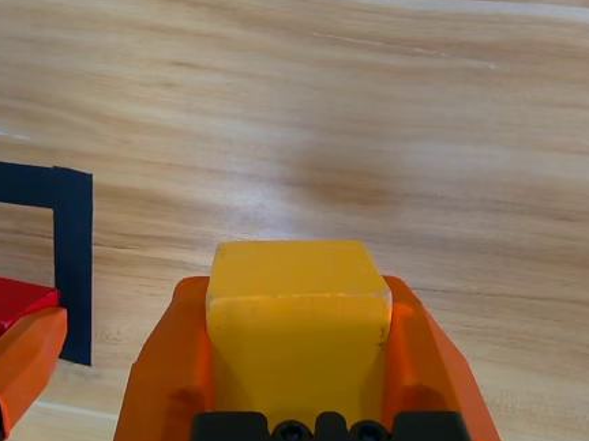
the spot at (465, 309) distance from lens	10 inches.
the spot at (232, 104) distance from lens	9 inches.
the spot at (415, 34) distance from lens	9 inches.
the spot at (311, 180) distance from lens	9 inches.
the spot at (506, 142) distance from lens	9 inches.
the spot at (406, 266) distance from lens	10 inches.
